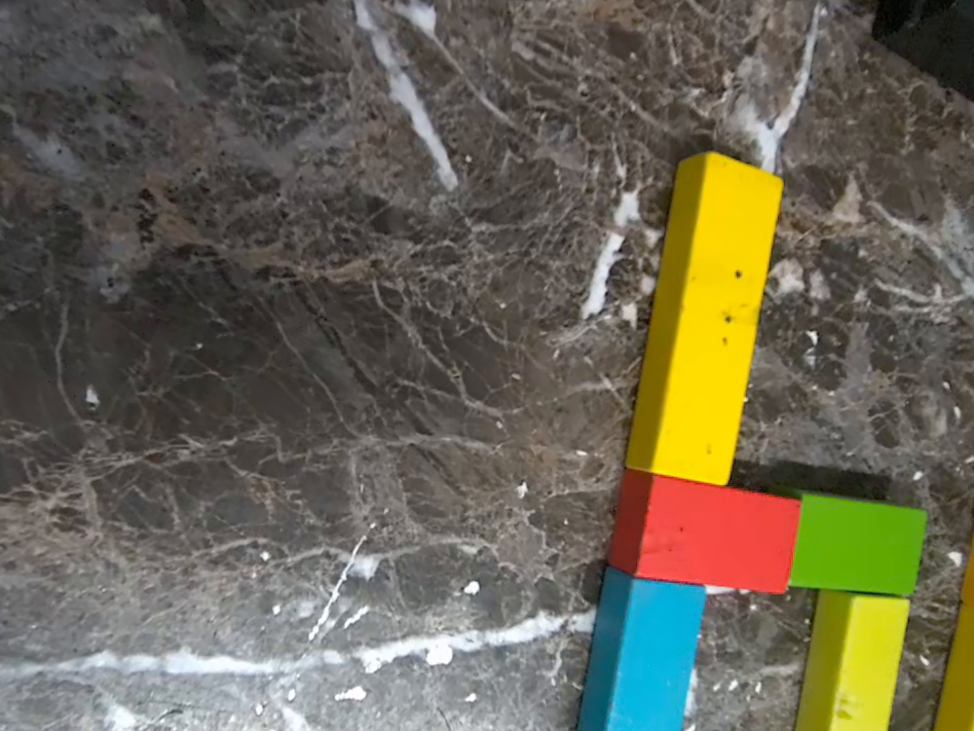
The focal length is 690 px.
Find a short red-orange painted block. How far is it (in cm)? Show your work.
Pixel: (691, 533)
Edges: (695, 584), (714, 485)
Apparent size = sqrt((714 - 695)^2 + (584 - 485)^2) = 101 px
Physical size: about 2.9 cm
Distance from the camera = focal length * physical size / apparent size = 690 * 2.9 / 101 = 19.8 cm
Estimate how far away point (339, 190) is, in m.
0.182
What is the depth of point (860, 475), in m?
0.254
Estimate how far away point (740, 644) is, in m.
0.243
